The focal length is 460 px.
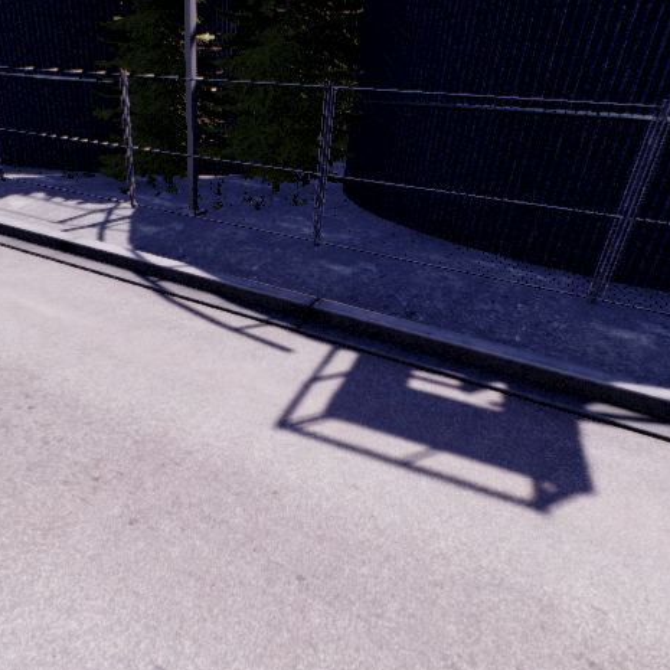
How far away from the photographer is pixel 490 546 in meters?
3.59

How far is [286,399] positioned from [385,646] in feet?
8.28

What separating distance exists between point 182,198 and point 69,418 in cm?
1036

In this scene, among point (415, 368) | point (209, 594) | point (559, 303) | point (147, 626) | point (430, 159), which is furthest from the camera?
point (430, 159)

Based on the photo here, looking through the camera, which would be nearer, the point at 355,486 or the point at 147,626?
the point at 147,626

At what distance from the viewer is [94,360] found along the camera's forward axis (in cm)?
511

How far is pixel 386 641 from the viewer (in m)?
2.85

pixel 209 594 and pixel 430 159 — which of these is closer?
pixel 209 594

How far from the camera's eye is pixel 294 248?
31.6 feet

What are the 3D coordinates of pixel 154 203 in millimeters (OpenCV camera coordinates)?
(-4961, -3597, 12115)

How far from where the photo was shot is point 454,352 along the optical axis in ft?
19.8

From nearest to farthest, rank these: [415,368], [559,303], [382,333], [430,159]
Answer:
[415,368] → [382,333] → [559,303] → [430,159]

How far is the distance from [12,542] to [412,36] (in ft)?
41.1

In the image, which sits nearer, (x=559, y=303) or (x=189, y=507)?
(x=189, y=507)

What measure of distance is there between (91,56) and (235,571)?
1703 centimetres

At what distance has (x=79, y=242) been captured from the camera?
7960mm

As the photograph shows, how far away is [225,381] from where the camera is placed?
5.09 metres

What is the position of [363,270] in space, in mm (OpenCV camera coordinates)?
(511, -1235, 8794)

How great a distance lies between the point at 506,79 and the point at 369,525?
9.48 metres

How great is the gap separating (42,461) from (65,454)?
178 mm

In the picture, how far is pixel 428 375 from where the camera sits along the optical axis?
18.9 feet

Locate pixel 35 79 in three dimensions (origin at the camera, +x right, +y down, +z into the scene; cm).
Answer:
(-999, -849, 1420)

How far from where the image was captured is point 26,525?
3139 millimetres
